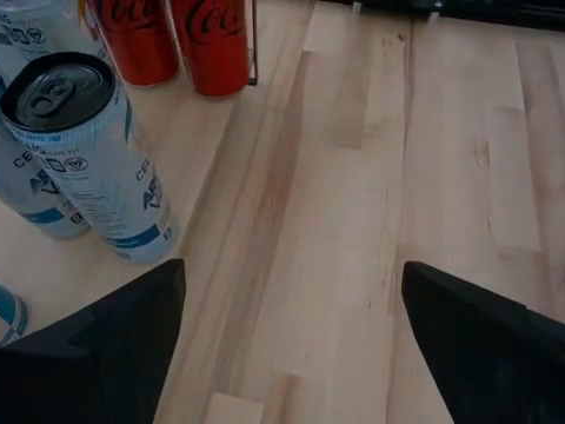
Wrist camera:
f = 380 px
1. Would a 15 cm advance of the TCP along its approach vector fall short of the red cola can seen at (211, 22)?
Yes.
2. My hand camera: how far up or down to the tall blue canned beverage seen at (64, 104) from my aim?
Up: 4.4 cm.
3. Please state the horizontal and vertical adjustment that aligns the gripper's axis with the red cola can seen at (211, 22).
Left: 6.2 cm, up: 10.1 cm.
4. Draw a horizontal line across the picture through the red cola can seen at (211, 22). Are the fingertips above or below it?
Below.
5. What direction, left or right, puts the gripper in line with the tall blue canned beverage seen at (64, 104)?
Left.
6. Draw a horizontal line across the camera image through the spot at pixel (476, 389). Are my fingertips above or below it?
Above.
